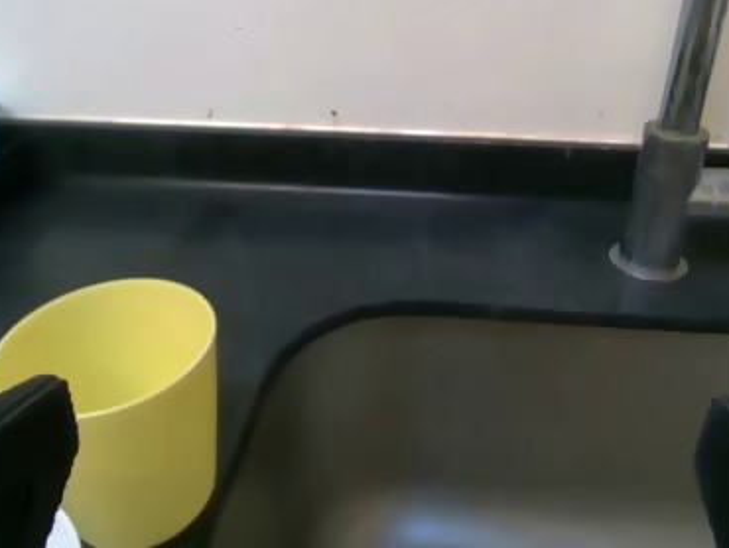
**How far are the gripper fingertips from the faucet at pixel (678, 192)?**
It's 33.7 cm.

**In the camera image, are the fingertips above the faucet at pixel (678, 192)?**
No.

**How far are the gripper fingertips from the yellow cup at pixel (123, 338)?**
It's 20.0 cm.

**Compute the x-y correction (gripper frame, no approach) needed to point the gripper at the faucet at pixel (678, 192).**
The gripper should go 16.7 cm to the right and 10.6 cm down.

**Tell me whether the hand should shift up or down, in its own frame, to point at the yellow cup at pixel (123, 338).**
Go down.

